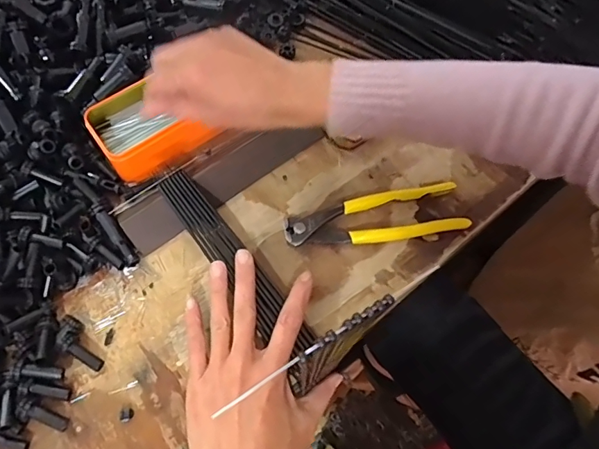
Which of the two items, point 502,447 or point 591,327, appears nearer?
point 502,447

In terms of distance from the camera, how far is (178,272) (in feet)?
1.325

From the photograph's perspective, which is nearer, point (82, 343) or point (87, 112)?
point (82, 343)

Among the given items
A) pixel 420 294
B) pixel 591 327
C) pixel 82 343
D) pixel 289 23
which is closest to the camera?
pixel 82 343

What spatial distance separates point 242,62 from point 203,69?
31 mm

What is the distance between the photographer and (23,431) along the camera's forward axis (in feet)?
1.127

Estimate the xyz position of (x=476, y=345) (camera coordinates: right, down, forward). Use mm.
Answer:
(172, 118, 461)

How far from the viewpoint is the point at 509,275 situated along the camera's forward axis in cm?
82.9

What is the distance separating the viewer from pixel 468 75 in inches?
13.23

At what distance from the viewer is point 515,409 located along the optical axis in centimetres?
44.2

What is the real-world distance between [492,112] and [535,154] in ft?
0.148

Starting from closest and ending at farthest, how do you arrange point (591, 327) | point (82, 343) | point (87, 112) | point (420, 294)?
point (82, 343), point (87, 112), point (420, 294), point (591, 327)

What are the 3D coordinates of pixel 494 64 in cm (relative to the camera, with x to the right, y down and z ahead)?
(14.3, -11.9, 33.4)

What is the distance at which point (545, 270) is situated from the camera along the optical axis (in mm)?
768

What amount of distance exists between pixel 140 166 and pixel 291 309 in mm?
206

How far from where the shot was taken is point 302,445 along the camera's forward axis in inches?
13.59

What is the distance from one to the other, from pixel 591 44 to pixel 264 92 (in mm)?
373

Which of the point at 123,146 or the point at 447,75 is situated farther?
the point at 123,146

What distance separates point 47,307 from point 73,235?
6.7 cm

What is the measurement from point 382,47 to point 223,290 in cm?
33.7

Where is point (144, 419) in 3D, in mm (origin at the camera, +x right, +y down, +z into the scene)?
(-122, 151, 352)

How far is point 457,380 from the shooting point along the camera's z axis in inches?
17.91

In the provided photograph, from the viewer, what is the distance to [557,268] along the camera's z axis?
0.746m
